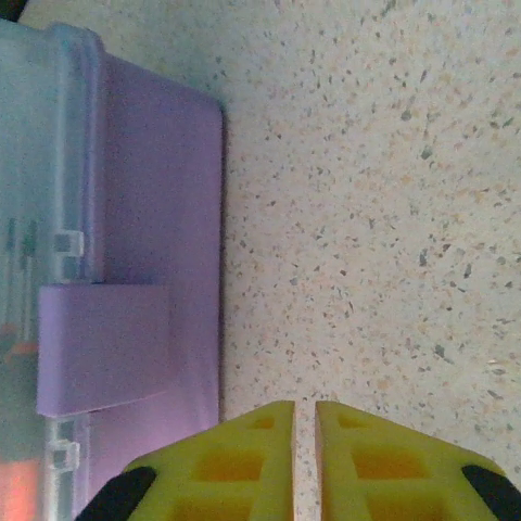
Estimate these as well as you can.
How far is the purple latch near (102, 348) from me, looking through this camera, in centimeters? 15.2 centimeters
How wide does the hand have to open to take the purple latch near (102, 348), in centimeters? 4.6 centimeters
